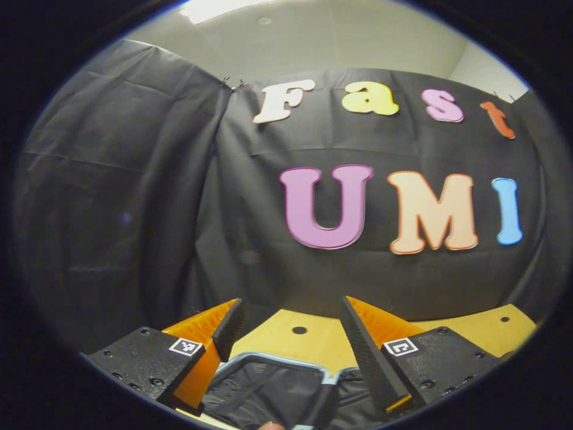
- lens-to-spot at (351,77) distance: 67 cm
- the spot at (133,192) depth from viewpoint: 54 cm
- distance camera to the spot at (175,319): 66 cm
